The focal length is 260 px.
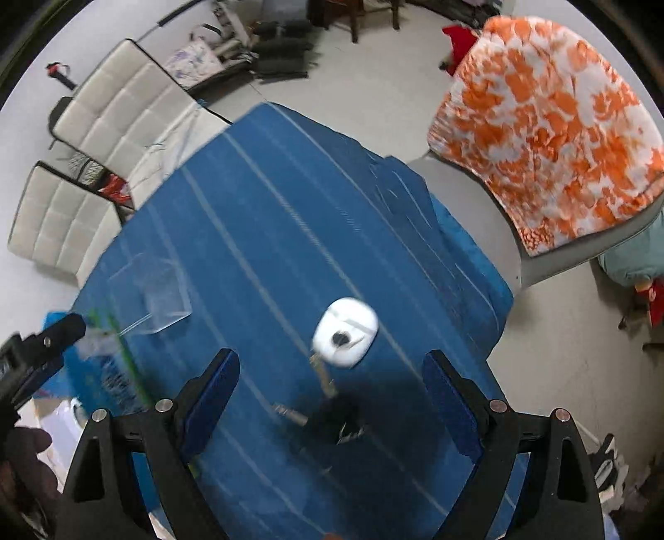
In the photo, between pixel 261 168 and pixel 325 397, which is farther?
pixel 261 168

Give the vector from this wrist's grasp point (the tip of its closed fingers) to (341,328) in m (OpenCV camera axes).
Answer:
(0.008, 0.000, 0.071)

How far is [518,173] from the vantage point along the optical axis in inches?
14.39

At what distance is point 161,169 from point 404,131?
100.8cm

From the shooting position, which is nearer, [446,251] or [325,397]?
[325,397]

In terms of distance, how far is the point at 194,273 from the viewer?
0.249 metres

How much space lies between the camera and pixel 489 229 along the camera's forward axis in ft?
1.579

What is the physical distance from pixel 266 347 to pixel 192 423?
0.168 meters

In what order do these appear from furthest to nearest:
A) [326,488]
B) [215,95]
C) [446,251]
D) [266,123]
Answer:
[215,95] → [446,251] → [266,123] → [326,488]

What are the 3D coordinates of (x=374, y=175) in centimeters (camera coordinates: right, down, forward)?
(8.2, -19.5, 43.5)

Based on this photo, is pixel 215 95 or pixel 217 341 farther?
pixel 215 95

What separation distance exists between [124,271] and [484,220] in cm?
67.4

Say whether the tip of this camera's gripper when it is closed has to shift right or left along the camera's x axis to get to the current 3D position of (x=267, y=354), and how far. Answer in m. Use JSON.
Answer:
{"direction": "left", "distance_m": 0.060}

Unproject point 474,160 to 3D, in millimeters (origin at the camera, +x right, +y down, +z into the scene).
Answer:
(316, -264, 447)

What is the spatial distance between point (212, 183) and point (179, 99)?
0.768 m

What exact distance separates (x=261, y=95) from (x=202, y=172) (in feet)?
4.242

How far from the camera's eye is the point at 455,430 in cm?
7.2

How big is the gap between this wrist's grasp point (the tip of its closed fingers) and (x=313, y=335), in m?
0.097

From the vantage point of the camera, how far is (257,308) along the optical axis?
0.769 ft

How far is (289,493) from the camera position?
21.1 centimetres

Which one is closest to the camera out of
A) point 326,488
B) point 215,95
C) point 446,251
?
point 326,488

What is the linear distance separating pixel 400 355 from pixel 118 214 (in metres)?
1.033

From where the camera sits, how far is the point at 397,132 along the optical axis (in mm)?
992

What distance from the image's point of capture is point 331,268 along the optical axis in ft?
0.746

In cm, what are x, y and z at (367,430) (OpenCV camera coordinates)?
(3.5, 13.9, 20.8)

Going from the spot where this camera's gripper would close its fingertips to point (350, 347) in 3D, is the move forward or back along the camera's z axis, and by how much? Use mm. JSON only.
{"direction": "forward", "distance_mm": 69}

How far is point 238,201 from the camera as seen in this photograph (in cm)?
24.8
